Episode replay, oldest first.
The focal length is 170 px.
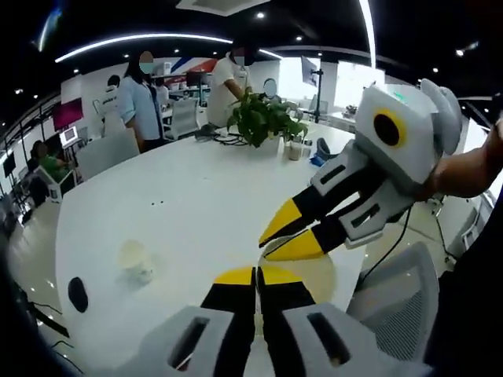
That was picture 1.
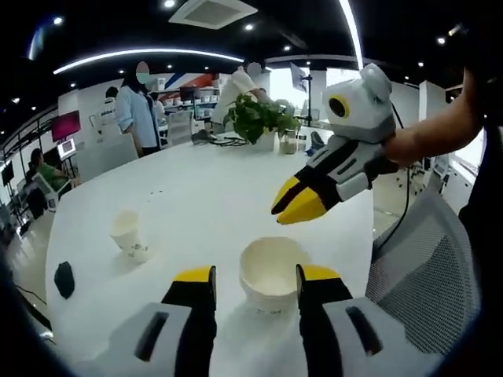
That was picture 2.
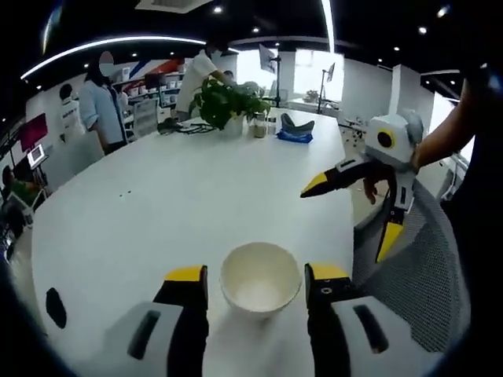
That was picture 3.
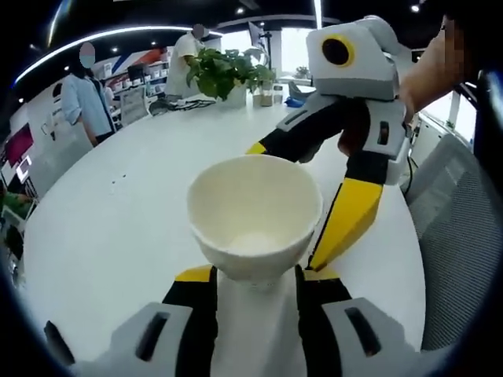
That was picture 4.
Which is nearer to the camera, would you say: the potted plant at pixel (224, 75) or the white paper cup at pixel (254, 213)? the white paper cup
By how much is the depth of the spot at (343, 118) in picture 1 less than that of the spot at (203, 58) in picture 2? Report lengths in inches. 36.5 inches
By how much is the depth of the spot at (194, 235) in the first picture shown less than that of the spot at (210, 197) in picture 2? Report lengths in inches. 2.5 inches
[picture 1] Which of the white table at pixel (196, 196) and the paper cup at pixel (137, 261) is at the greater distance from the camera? the white table
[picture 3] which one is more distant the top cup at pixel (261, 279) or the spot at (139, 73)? the spot at (139, 73)
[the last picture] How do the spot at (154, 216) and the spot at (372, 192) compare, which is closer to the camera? the spot at (372, 192)
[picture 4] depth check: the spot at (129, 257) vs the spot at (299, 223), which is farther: the spot at (129, 257)
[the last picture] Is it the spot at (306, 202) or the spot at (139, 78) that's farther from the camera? the spot at (139, 78)
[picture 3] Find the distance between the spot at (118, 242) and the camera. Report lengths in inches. 10.1 inches
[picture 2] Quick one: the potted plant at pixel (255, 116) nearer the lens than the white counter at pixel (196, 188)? no
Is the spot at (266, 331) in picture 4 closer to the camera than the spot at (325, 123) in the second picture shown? yes
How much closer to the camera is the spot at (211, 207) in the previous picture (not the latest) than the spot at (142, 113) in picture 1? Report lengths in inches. 24.8 inches
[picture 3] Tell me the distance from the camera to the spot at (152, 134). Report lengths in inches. 37.0 inches
